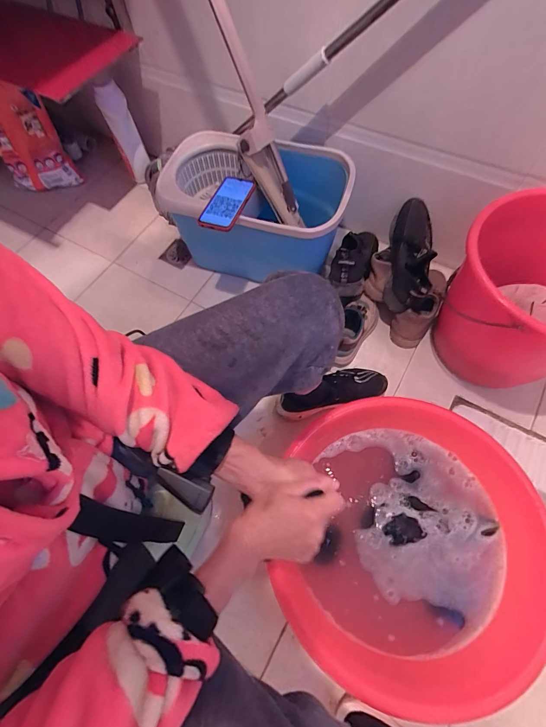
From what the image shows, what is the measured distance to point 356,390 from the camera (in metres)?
0.791

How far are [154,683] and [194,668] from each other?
31 millimetres

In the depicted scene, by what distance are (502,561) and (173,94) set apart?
1.453 meters

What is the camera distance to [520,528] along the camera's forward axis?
2.041 feet

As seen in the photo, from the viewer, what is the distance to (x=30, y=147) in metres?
1.140

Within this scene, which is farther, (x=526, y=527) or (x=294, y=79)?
(x=294, y=79)

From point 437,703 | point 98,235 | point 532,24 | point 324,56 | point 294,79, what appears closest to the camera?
point 437,703

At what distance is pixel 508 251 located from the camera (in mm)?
736

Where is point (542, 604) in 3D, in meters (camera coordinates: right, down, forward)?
(0.442, 0.395, 0.558)

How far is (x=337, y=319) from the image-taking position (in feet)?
1.259

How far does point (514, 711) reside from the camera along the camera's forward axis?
594 mm

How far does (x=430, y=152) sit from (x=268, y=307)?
0.700 m

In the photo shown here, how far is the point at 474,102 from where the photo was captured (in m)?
0.689

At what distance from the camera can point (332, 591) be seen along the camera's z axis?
62.3cm

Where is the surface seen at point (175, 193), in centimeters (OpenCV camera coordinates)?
(-22.9, -39.9, 80.0)

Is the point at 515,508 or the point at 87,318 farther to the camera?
the point at 515,508

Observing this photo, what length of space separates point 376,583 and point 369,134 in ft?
3.220

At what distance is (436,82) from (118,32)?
2.746 ft

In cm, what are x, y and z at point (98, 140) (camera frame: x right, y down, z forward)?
(-65.4, -83.8, 127.9)

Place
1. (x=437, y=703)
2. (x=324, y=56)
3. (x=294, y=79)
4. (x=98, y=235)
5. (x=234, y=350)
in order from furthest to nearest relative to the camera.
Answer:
(x=98, y=235)
(x=294, y=79)
(x=324, y=56)
(x=437, y=703)
(x=234, y=350)

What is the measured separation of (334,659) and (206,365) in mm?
483

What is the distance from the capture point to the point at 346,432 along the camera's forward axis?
72.6 centimetres

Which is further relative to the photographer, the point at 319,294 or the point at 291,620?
the point at 291,620
